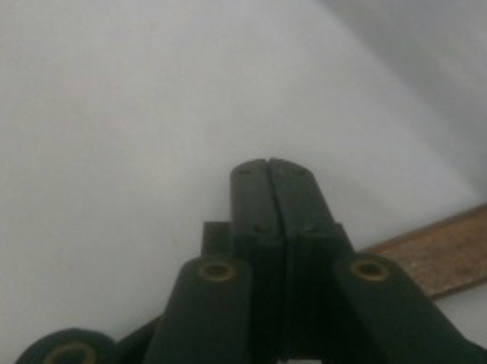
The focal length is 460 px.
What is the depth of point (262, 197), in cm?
8.5
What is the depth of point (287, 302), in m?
0.075
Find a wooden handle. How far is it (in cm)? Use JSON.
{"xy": [471, 245], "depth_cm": 10.4}
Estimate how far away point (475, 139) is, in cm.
11.4
